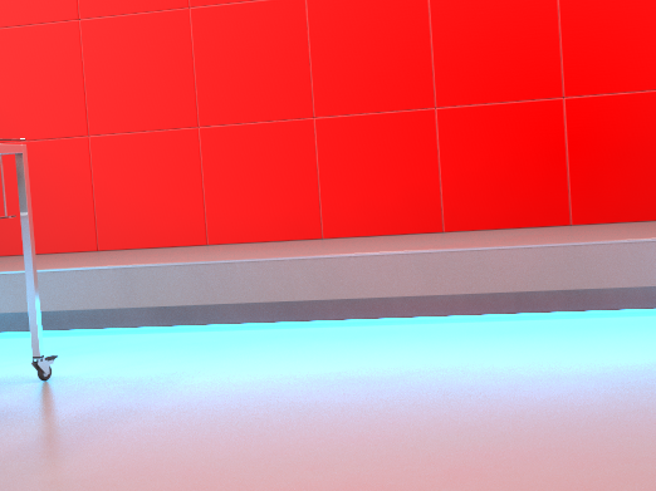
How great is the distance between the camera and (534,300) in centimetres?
384

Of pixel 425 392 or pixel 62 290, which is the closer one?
pixel 425 392

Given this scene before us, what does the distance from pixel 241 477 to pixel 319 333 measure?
5.50ft

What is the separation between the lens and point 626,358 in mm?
2925

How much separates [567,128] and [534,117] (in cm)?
13

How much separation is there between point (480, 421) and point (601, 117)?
7.45 feet

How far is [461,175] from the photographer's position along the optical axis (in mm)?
4451

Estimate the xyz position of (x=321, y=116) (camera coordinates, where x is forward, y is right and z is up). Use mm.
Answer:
(4551, -28, 530)

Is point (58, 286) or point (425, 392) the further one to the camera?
point (58, 286)

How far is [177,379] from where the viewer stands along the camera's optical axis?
10.0ft

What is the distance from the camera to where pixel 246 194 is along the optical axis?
4.65 meters

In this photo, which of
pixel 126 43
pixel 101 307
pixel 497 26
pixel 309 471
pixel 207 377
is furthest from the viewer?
pixel 126 43

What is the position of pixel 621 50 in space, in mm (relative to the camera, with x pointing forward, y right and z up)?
(4280, 1124, 747)

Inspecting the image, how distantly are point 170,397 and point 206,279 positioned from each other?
1.09m

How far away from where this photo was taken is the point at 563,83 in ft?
14.2

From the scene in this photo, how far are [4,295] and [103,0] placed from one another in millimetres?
1413

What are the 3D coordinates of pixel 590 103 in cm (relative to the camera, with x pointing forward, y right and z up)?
(432, 101, 55)

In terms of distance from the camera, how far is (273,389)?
111 inches

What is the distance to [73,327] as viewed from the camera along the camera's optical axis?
422cm

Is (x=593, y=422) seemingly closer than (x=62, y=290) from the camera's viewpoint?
Yes

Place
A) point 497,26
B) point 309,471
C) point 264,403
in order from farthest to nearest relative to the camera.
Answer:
point 497,26 > point 264,403 > point 309,471

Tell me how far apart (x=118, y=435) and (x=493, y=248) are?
1.62m

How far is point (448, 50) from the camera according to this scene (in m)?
4.42
